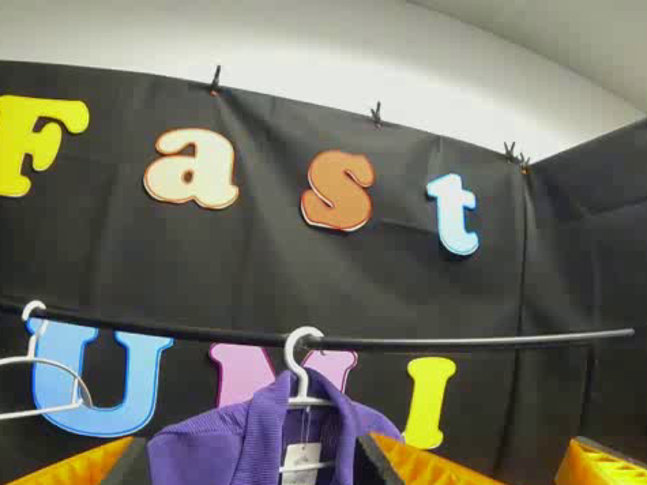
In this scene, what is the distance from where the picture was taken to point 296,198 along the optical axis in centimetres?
114.0

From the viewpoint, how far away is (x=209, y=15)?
75.92 inches

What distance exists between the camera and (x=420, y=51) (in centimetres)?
214.6

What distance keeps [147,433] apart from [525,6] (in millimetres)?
2963

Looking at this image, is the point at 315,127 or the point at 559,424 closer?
the point at 559,424

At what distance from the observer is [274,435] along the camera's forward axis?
0.396m

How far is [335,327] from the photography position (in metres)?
1.032

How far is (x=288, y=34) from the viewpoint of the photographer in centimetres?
200.9

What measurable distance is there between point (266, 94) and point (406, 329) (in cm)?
87.0

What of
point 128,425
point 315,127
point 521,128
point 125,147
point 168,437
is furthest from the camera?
point 521,128

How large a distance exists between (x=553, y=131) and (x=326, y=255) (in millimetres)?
1931

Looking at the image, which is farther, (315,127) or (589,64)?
(589,64)

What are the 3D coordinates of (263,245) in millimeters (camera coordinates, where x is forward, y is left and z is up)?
(1057, 146, -10)

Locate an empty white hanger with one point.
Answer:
(2, 386)

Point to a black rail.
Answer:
(473,343)

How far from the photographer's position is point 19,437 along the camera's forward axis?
2.226 ft

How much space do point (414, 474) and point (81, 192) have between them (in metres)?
1.043

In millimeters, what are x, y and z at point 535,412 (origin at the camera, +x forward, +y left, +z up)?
(1009, -601, -515)

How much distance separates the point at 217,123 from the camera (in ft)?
3.765
